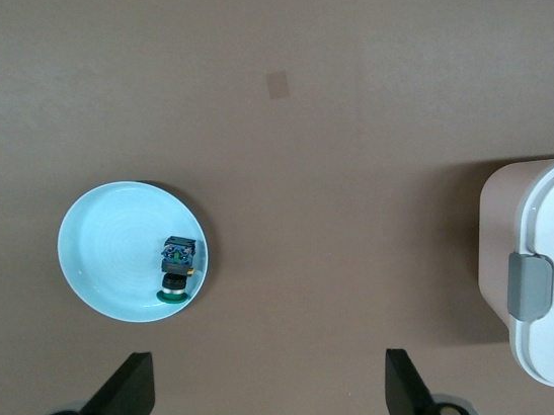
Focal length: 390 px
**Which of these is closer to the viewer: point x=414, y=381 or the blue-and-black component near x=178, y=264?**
point x=414, y=381

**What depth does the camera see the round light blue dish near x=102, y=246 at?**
0.511 m

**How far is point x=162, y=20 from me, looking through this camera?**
0.451 m

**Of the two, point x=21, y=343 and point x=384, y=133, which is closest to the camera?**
point x=384, y=133

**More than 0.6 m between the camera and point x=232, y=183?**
nope

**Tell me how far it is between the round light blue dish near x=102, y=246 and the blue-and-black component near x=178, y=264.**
0.108 m

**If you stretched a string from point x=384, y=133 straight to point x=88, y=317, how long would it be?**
0.455 m

